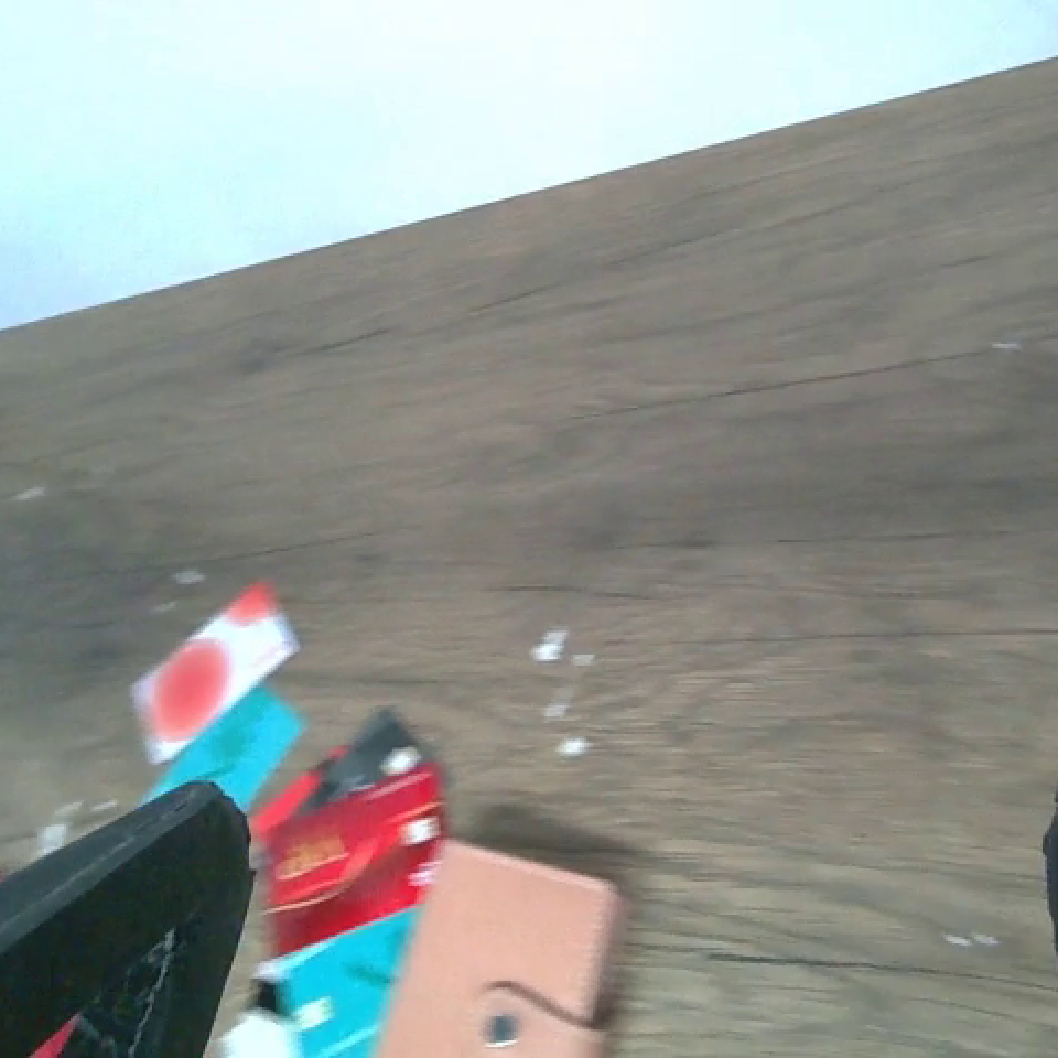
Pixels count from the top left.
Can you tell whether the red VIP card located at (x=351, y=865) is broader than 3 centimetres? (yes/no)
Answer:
Yes.
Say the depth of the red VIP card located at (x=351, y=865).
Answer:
About 0.351 metres.
